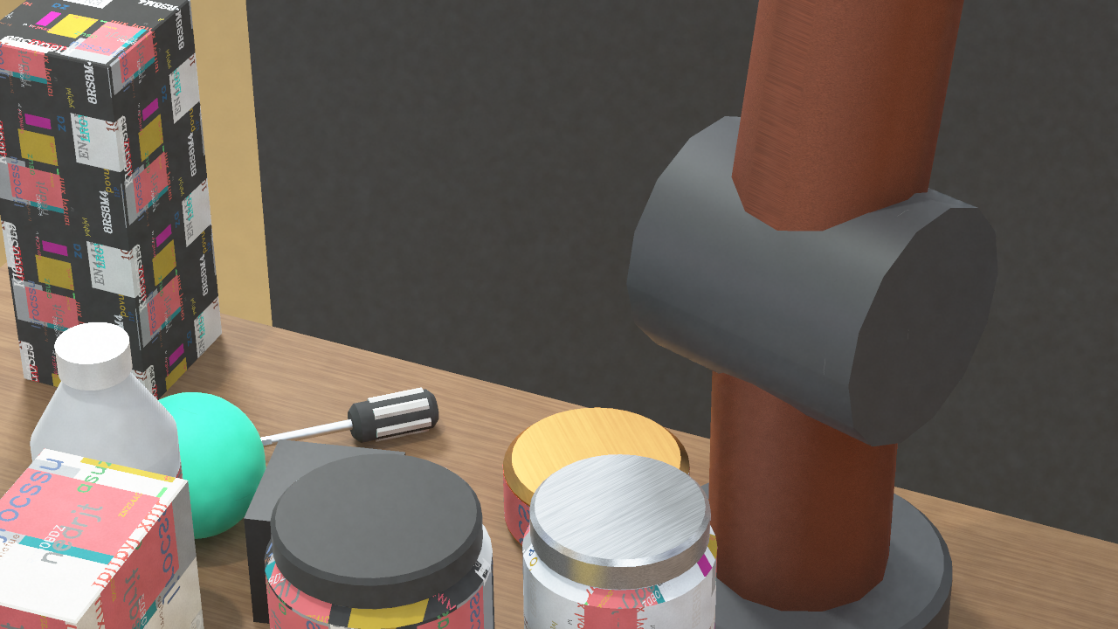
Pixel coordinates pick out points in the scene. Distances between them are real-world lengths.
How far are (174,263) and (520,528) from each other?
22.8cm

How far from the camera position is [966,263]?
3.468ft

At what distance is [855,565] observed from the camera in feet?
3.679

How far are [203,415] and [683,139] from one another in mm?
441

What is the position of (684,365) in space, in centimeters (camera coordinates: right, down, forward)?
(7.6, 3.1, 163.0)

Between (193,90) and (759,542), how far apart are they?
368mm

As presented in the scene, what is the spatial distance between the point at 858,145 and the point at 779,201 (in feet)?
0.127

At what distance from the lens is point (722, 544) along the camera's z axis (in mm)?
1133

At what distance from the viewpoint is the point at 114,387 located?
1087 millimetres

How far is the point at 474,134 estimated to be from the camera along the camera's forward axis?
1606 millimetres

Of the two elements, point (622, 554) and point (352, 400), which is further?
point (352, 400)

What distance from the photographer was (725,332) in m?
1.053

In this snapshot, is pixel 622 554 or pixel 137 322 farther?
pixel 137 322

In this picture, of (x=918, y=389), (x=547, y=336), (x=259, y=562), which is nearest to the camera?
(x=918, y=389)

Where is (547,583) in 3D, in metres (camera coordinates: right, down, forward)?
(-0.005, 0.104, 1.037)

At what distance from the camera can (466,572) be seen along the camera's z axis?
40.07 inches

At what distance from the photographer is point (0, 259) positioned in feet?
10.202
